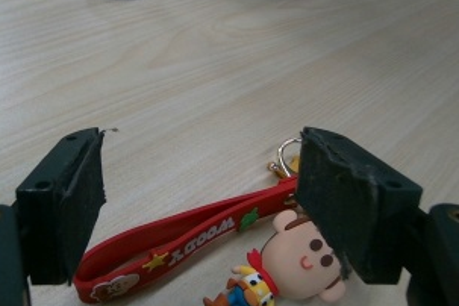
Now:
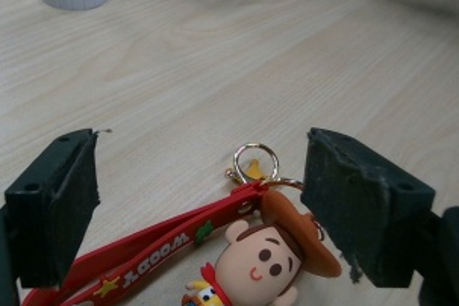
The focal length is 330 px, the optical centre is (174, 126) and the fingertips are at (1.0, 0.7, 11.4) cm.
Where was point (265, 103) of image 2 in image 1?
[307, 103]
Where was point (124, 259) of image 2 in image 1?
[171, 238]
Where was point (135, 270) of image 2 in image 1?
[182, 249]
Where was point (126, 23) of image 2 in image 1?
[168, 16]
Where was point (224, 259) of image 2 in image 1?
[272, 247]
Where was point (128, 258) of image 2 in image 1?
[174, 236]
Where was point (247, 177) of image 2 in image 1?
[291, 171]
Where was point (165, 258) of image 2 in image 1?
[212, 240]
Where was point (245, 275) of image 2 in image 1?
[294, 263]
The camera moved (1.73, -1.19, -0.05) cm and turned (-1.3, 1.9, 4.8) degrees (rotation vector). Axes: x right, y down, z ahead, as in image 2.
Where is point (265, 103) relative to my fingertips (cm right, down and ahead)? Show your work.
Match in image 1: (307, 103)
Lens distortion: small
Without the rotation = (307, 103) rotated by (1.3, -1.9, -4.8) degrees = (292, 85)
Disparity in x = 292 - 265 = 27 px
Pixels from centre = 292 - 174 = 118 px
Depth = (focal length * move right - pixels from centre * move ahead) / disparity = (330 * 1.73 - 118 * (-0.05)) / 27 = (570.9 - (-5.9)) / 27 = 576.8 / 27 = 21.4 cm
Right of the camera = (x - centre x) * depth / focal length = (265 - 174) * 21.4 / 330 = 5.9 cm
Down from the camera = (y - centre y) * depth / focal length = (103 - 126) * 21.4 / 330 = -1.5 cm
From the fingertips = (right, down, depth) - fingertips = (5.9, -1.5, 21.4) - (1.0, 0.7, 11.4) = (4.9, -2.2, 10.0) cm
Would the fingertips close on that exact spot? no
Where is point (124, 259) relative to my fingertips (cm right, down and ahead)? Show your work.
Match in image 1: (171, 238)
Lens distortion: small
Without the rotation = (171, 238) rotated by (1.3, -1.9, -4.8) degrees = (169, 230)
Disparity in x = 169 - 124 = 45 px
Pixels from centre = 169 - 174 = -5 px
Depth = (focal length * move right - pixels from centre * move ahead) / disparity = (330 * 1.73 - (-5) * (-0.05)) / 45 = (570.9 - 0.25) / 45 = 570.65 / 45 = 12.7 cm
Right of the camera = (x - centre x) * depth / focal length = (124 - 174) * 12.7 / 330 = -1.9 cm
Down from the camera = (y - centre y) * depth / focal length = (259 - 126) * 12.7 / 330 = 5.1 cm
From the fingertips = (right, down, depth) - fingertips = (-1.9, 5.1, 12.7) - (1.0, 0.7, 11.4) = (-2.9, 4.4, 1.3) cm
Would the fingertips close on that exact spot? no
